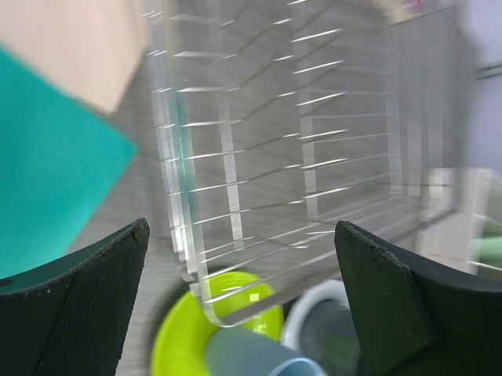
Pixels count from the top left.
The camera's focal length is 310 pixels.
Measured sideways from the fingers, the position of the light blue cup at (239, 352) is 0.8 centimeters left.
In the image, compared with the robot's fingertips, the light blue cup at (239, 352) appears lower.
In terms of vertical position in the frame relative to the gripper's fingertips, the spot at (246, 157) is further up.
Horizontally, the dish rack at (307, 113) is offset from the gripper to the right.
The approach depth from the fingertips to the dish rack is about 25.1 centimeters.
